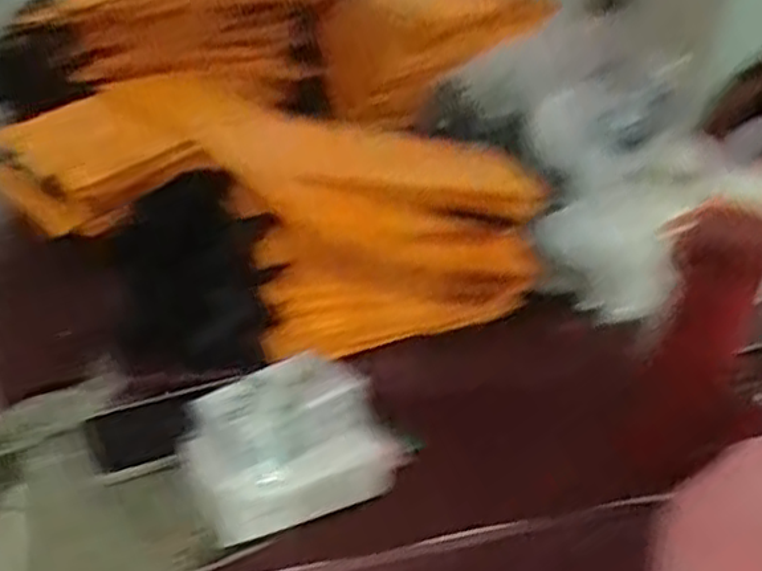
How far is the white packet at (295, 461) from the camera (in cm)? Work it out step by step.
Opposite edges: (203, 518), (407, 441)
Real size ≈ 17.0 cm
Size in the image = √((407 - 203)² + (518 - 441)²) = 218 px
Focal length ≈ 840 px
Distance = focal length × real size / size in the image = 840 × 17.0 / 218 = 65.5 cm
